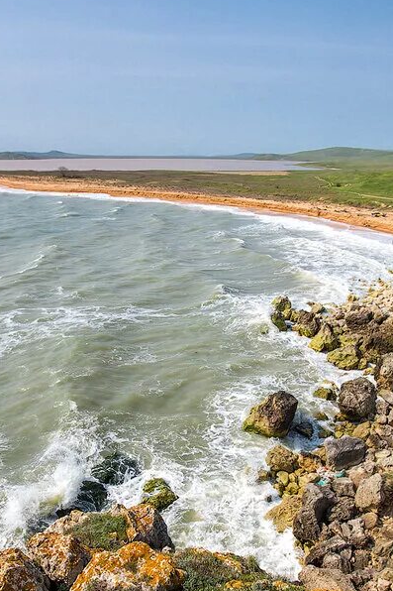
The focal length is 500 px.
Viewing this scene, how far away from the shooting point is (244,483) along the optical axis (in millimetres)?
17111

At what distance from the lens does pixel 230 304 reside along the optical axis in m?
35.7

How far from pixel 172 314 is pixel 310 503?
68.5ft

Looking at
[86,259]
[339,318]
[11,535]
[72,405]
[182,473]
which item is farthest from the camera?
[86,259]

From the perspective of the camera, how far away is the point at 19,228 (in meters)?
72.5

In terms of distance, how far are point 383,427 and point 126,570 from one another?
1374 centimetres

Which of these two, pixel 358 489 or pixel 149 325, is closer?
pixel 358 489

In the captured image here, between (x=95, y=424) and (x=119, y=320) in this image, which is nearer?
(x=95, y=424)

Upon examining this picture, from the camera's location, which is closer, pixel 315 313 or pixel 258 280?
pixel 315 313

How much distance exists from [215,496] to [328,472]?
4162 mm

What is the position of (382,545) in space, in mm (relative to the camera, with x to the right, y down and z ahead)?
(5177, 6924, 12899)

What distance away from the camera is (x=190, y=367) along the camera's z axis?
25850mm

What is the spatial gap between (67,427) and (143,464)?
4041 millimetres

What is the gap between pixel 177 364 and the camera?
2625cm

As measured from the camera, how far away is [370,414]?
2038 centimetres

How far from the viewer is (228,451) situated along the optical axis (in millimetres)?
18879

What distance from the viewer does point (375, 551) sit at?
42.1 ft

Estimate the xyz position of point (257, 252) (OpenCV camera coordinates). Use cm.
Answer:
(650, -433, 5354)

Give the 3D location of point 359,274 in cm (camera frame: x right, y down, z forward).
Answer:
(1412, -169, 4343)

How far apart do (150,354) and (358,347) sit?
38.1 ft

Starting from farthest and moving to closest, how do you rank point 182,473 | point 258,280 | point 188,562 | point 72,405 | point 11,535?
point 258,280, point 72,405, point 182,473, point 11,535, point 188,562

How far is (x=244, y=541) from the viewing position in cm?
1446

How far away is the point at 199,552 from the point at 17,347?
835 inches
